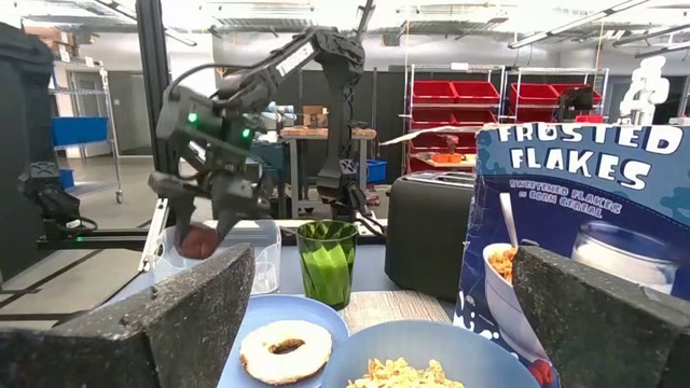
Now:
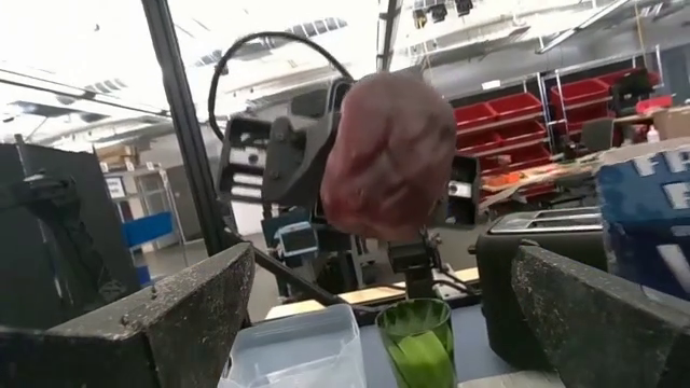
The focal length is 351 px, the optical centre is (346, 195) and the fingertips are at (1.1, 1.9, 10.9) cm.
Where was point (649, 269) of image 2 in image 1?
[492, 210]
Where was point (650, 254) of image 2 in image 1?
[495, 199]
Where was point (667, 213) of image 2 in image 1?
[509, 170]
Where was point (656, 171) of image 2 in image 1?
[509, 139]
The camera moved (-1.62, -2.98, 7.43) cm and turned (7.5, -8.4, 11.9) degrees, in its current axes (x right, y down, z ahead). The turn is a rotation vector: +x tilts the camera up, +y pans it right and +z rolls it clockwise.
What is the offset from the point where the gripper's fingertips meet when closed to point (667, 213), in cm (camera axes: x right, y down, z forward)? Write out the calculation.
In image 1: (509, 170)
Lens distortion: small
Without the rotation = (509, 170) rotated by (-7.5, 8.4, -11.9) degrees = (570, 174)
Shift in x = 570 − 667 = -97 px
Pixels from centre = 570 − 346 = 224 px
Depth = (focal length × move right − pixels from centre × move ahead) ÷ shift = (351 × (-1.62) − 224 × 7.43) ÷ (-97) = (-568.62 − 1664.32) ÷ (-97) = -2232.94 ÷ (-97) = 23.0 cm
Right of the camera ≈ 21.4 cm
Down from the camera ≈ 1.2 cm
From the fingertips = (right, down, depth) − fingertips = (21.4, 1.2, 23.0) − (1.1, 1.9, 10.9) = (20.3, -0.7, 12.1) cm
Between the fingers? no
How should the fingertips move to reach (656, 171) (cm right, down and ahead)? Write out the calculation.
In image 1: (509, 139)
Lens distortion: small
Without the rotation = (509, 139) rotated by (-7.5, 8.4, -11.9) degrees = (561, 143)
Shift in x = 561 − 656 = -95 px
Pixels from centre = 561 − 346 = 215 px
Depth = (focal length × move right − pixels from centre × move ahead) ÷ shift = (351 × (-1.62) − 215 × 7.43) ÷ (-95) = (-568.62 − 1597.45) ÷ (-95) = -2166.07 ÷ (-95) = 22.8 cm
Right of the camera ≈ 20.5 cm
Down from the camera ≈ -1.6 cm
From the fingertips = (right, down, depth) − fingertips = (20.5, -1.6, 22.8) − (1.1, 1.9, 10.9) = (19.4, -3.5, 11.9) cm
Between the fingers? no
